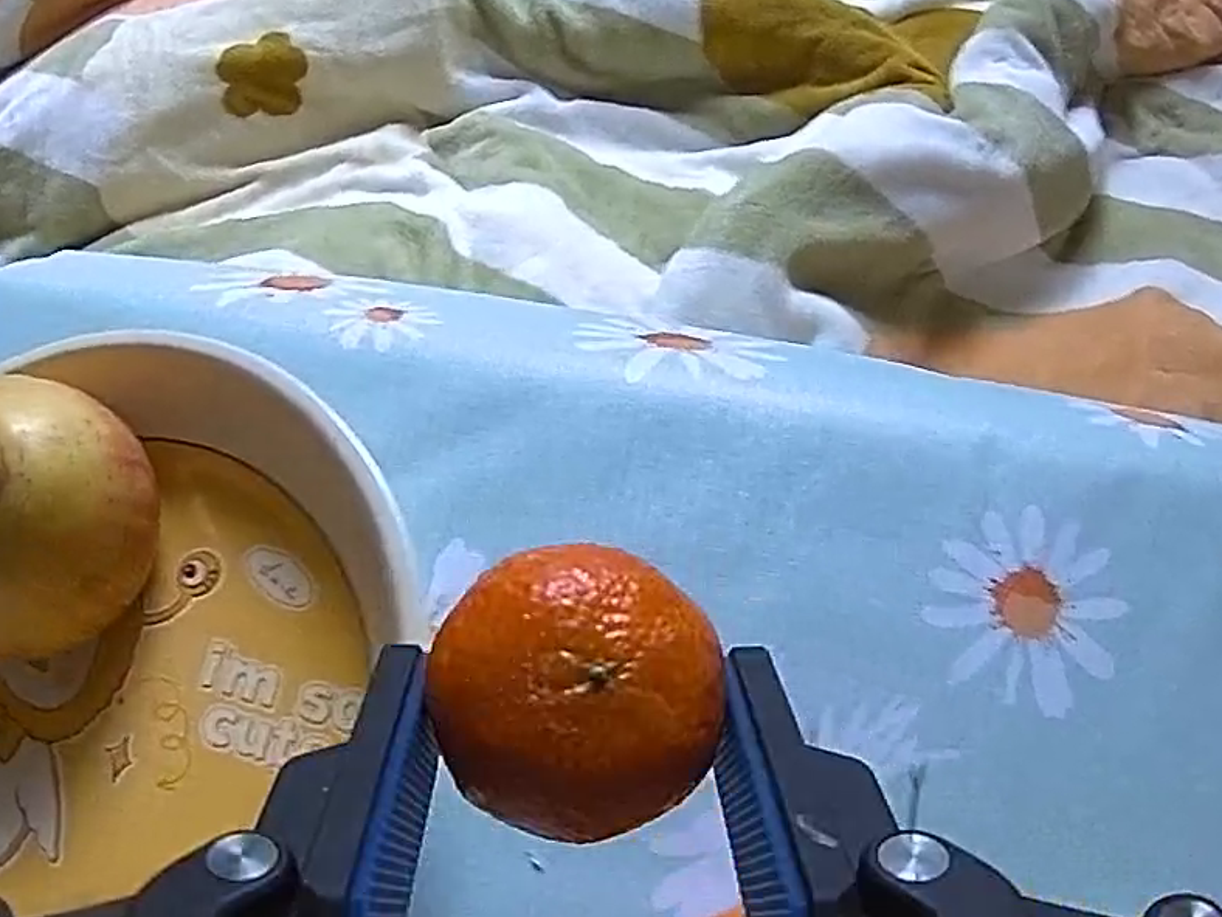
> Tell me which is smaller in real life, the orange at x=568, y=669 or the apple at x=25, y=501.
The orange.
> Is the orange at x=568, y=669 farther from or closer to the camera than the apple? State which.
Closer.
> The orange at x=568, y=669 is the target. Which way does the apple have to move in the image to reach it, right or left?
Right.
